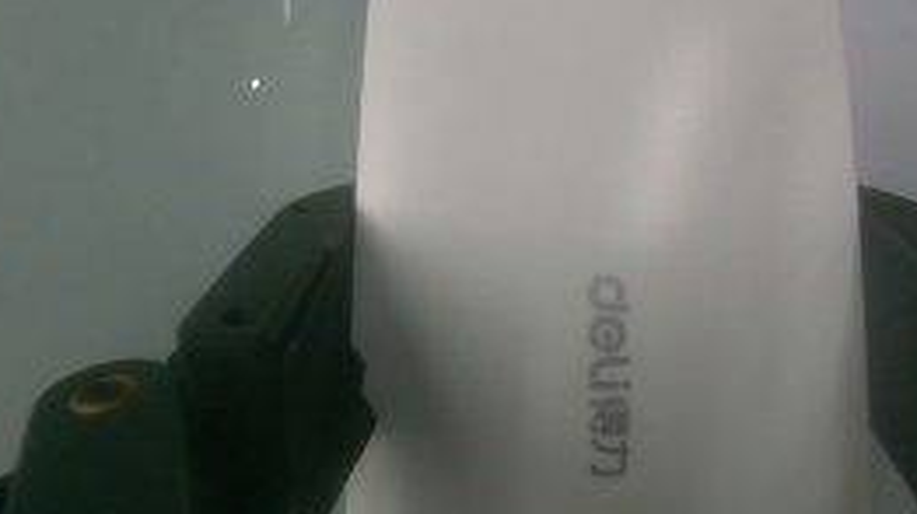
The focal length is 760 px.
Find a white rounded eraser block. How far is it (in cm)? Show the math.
Location: (607, 330)
Endpoints: (358, 241), (855, 241)
Size in pixels = 855 - 358 = 497 px
Physical size: about 5.4 cm
Depth = focal length * physical size / size in pixels = 760 * 5.4 / 497 = 8.3 cm
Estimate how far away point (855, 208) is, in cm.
8.4
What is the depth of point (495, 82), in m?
0.087
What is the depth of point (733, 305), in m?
0.079
